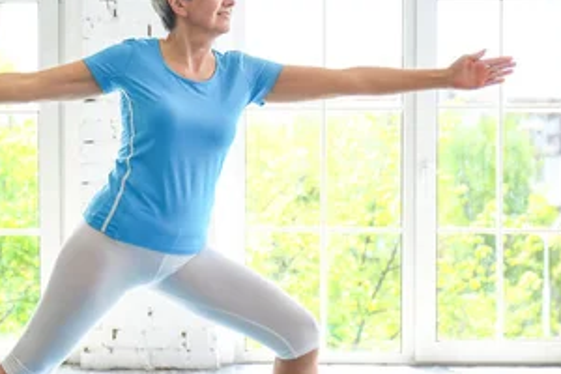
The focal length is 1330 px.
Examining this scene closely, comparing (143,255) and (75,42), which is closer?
(143,255)

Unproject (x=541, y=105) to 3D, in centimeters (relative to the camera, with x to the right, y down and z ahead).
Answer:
(102, -32, 531)

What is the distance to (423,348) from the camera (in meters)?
5.31

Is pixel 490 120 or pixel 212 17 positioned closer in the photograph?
pixel 212 17

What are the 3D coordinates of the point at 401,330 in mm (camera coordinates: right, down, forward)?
(480, 572, 5354)

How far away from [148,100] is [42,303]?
1.86ft

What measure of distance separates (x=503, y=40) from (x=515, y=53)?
0.07 meters

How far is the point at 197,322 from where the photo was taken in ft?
16.7

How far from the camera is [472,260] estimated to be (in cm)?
533

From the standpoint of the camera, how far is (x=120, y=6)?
5.03 meters

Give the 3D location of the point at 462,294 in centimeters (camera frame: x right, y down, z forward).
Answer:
(72, 43, 535)

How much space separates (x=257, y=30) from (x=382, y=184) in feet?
2.57

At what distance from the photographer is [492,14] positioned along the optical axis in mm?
5301

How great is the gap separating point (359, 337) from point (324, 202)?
0.57m

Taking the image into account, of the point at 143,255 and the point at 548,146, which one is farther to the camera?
the point at 548,146

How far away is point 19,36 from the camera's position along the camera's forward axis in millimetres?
5187

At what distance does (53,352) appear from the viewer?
3227mm

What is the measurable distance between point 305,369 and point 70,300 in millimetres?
632

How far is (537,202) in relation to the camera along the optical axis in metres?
5.34

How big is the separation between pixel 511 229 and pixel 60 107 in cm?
184

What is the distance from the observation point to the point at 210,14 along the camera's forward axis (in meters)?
3.27
